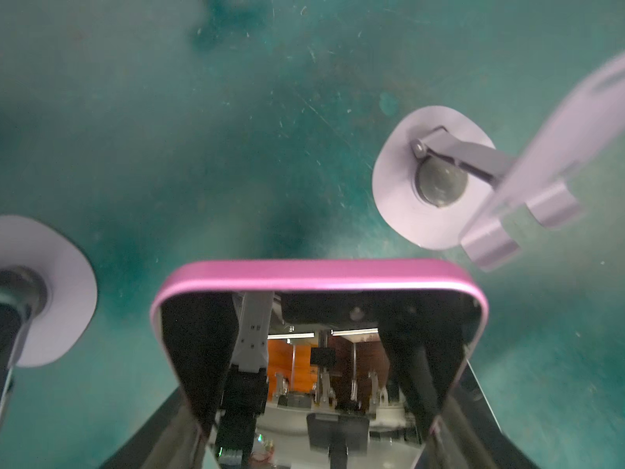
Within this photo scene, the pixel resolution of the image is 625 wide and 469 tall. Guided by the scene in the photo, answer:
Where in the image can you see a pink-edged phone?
[319, 276]

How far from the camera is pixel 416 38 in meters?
0.159

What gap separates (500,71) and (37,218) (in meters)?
0.299

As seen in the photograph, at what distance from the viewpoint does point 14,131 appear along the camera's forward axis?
15.0 cm

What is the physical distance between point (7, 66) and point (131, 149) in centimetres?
7.8

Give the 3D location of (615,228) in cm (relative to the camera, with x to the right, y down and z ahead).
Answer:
(21.2, -0.4, 18.4)

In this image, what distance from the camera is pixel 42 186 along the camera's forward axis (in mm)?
155

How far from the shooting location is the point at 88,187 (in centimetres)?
15.7

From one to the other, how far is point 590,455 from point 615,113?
0.260 meters

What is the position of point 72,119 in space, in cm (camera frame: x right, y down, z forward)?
(-14.0, -6.3, 15.1)

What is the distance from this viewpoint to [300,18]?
15.3 centimetres

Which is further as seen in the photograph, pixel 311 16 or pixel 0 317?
pixel 311 16

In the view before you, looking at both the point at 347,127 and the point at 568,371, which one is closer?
the point at 347,127

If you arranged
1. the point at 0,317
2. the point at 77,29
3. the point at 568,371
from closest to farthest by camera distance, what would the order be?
the point at 0,317
the point at 77,29
the point at 568,371

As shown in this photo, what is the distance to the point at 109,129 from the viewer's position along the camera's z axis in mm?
153

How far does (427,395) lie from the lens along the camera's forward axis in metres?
0.068

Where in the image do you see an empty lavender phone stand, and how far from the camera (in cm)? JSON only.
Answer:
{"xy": [420, 190], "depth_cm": 16.5}

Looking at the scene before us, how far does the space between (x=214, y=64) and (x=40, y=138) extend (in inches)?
4.29

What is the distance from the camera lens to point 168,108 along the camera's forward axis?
6.07 inches
